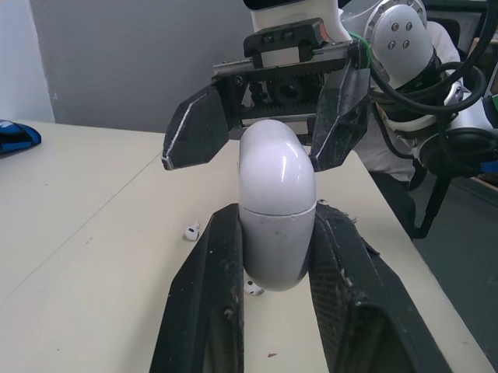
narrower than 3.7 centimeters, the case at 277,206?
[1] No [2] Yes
2
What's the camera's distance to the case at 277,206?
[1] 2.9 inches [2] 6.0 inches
1
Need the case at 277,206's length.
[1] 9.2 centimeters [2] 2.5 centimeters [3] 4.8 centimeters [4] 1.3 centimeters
3
